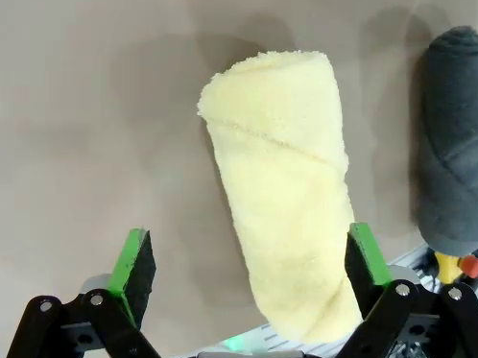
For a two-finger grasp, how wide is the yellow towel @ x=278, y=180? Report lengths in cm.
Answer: Best guess: 7.2 cm.
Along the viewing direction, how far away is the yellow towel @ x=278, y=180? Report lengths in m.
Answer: Depth: 0.186 m.
